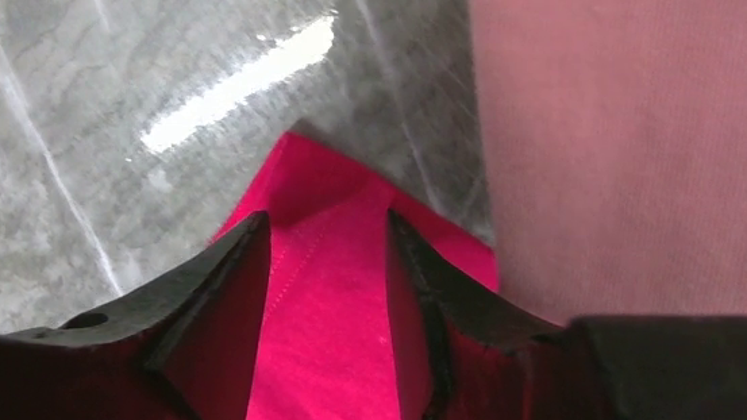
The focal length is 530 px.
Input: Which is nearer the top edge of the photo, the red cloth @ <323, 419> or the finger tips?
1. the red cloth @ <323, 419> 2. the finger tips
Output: 2
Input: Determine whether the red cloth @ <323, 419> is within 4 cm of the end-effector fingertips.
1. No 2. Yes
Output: 1
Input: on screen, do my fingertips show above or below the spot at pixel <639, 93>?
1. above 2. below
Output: 2
